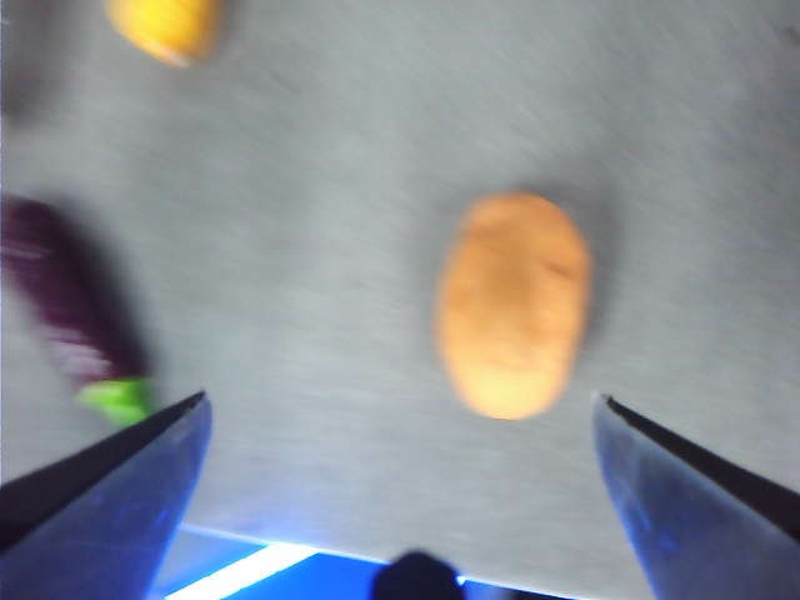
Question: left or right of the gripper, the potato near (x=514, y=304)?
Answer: Right.

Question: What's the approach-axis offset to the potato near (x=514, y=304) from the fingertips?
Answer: 85 mm.

